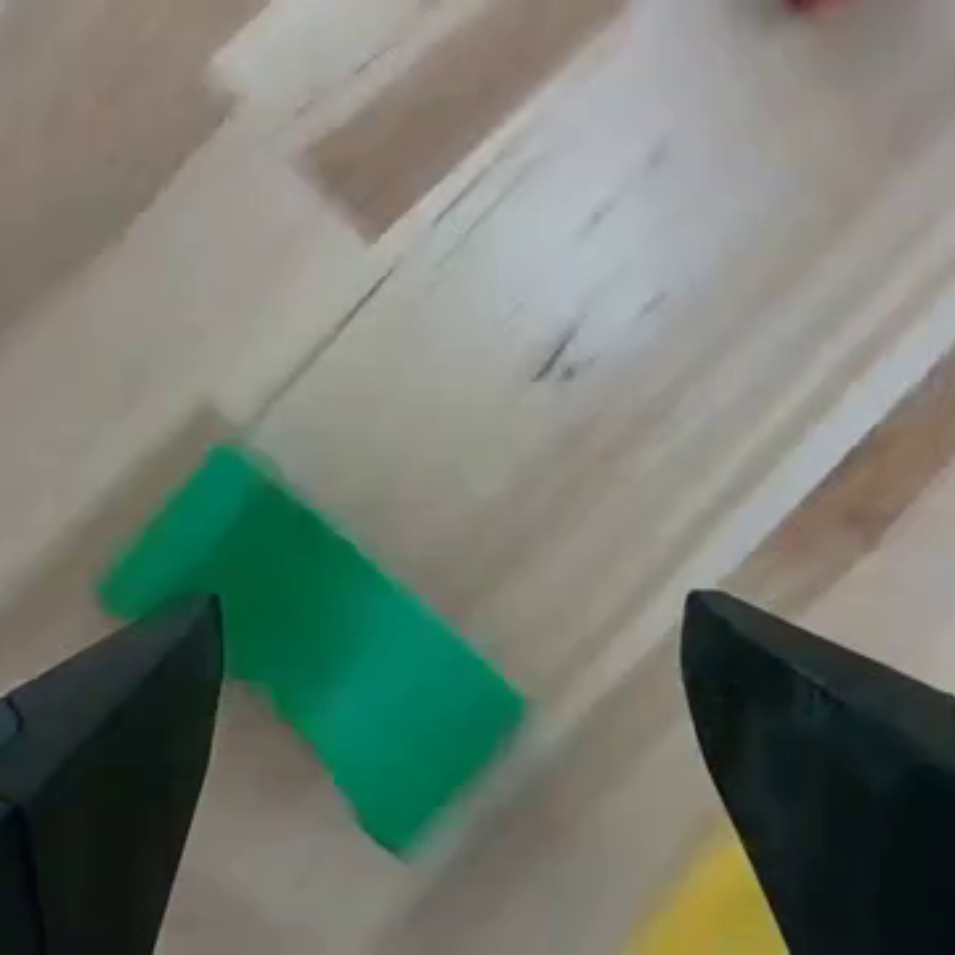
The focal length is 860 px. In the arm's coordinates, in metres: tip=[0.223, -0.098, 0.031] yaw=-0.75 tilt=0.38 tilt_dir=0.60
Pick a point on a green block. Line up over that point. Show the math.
Green block: at (380, 685)
Going straight down, the gripper lands at: (427, 605)
Error right in the picture ≈ -0.008 m
Error up in the picture ≈ -0.013 m
Picture right, in the arm's axes = (cos(yaw), sin(yaw)) = (cos(-0.75), sin(-0.75)) = (0.732, -0.682)
Picture up, in the arm's axes = (-sin(yaw), cos(yaw)) = (0.682, 0.732)
Move = error right · picture right + error up · picture up = -0.008 · (0.732, -0.682) + (-0.013) · (0.682, 0.732) = (-0.015, -0.004) m
Goal = tip + move = (0.223, -0.098) + (-0.015, -0.004) = (0.208, -0.102) m
Length of the move = √((-0.015)² + (-0.004)²) = 0.016 m
Lined up before moving (within 0.02 m)? 0.016 < 0.02, so yes
